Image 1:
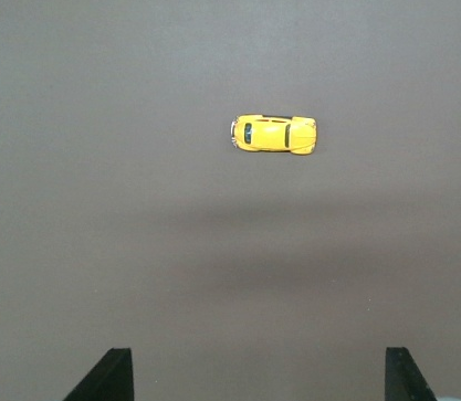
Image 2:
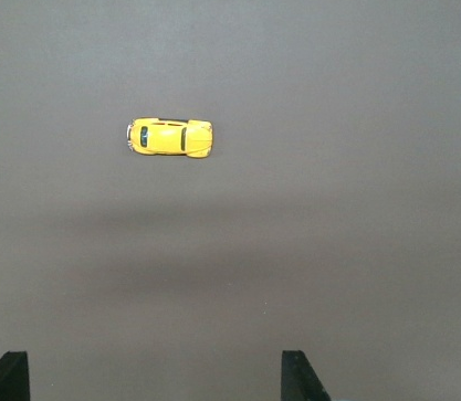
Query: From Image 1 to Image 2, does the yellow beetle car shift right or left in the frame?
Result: left
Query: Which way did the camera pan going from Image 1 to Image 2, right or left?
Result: right
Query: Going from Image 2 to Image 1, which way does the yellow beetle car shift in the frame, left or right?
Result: right
